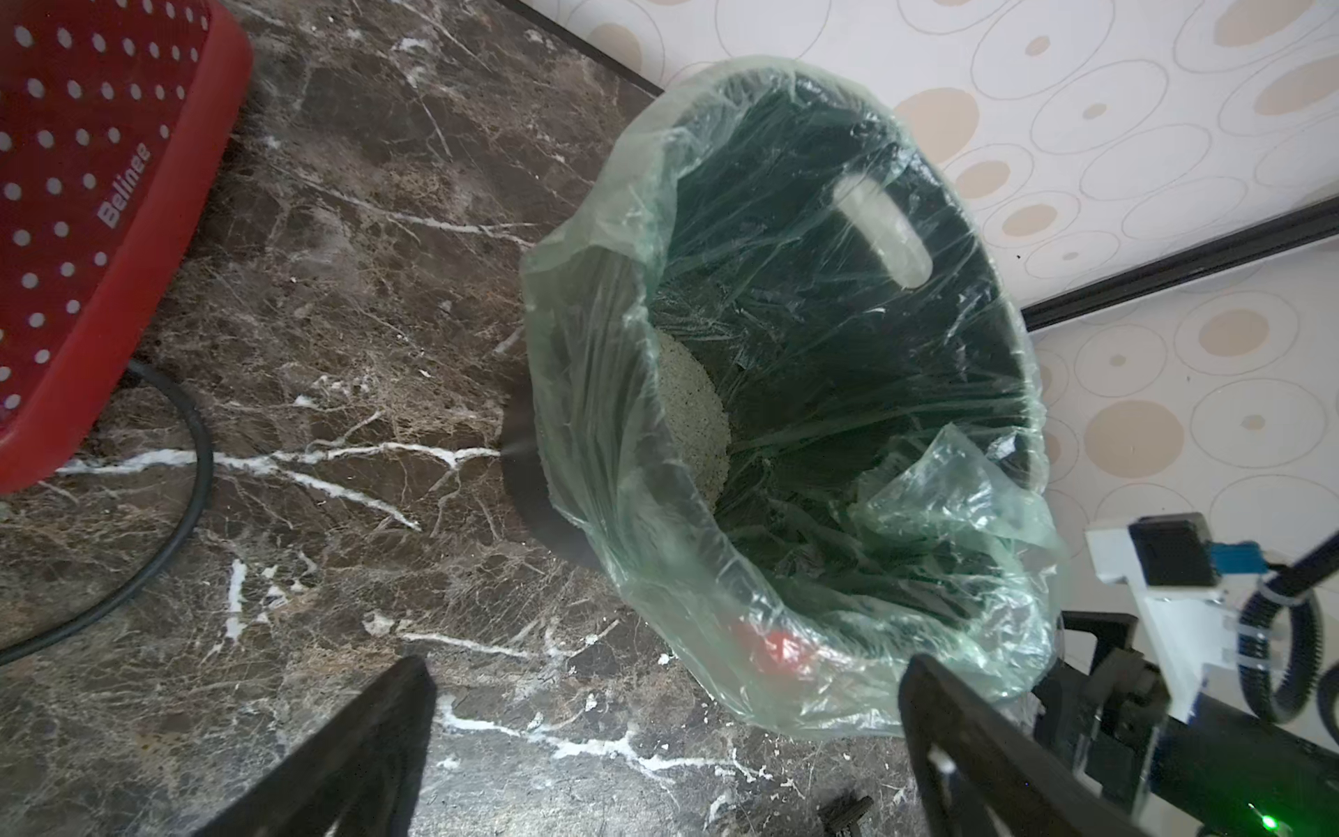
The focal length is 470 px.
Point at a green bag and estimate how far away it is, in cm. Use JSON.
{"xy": [769, 231], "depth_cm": 25.0}
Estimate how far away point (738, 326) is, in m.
0.335
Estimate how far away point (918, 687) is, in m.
0.085
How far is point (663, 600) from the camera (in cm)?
14.1
